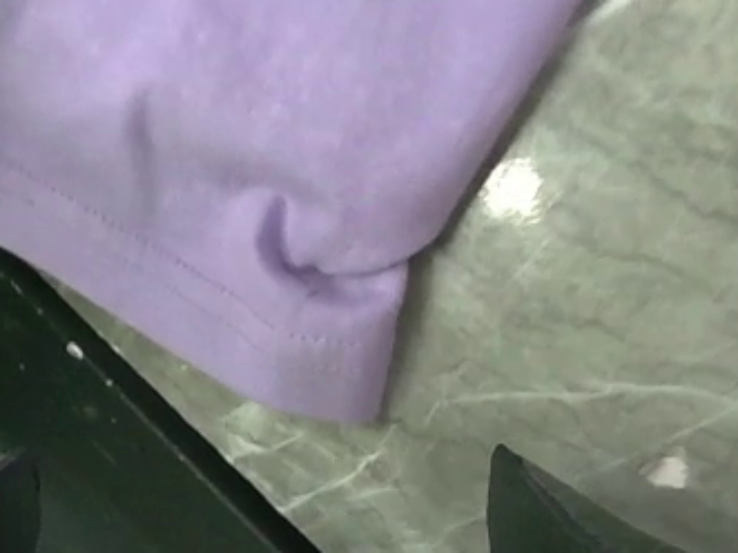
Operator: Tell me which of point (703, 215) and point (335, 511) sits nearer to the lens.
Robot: Point (703, 215)
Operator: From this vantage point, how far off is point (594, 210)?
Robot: 166mm
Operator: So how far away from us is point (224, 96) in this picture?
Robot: 177mm
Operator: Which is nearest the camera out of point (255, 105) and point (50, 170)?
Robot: Point (255, 105)
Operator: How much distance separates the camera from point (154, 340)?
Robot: 200mm
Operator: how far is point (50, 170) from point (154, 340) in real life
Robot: 47mm
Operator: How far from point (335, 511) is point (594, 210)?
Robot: 90mm
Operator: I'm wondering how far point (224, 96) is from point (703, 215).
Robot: 92mm
